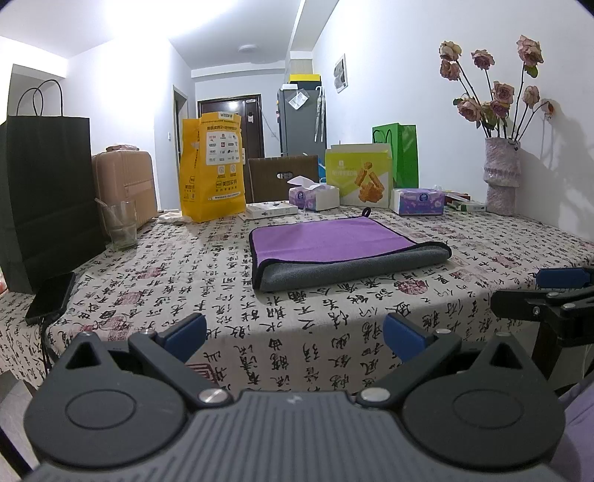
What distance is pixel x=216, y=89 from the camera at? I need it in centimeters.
434.7 centimeters
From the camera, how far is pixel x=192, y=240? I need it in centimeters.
57.9 centimeters
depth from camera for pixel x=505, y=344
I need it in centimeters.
6.9 centimeters
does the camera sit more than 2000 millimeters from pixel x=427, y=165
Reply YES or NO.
NO
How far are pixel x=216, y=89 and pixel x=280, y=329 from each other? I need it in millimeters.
5254 millimeters
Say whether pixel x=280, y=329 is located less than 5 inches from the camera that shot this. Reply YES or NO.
NO
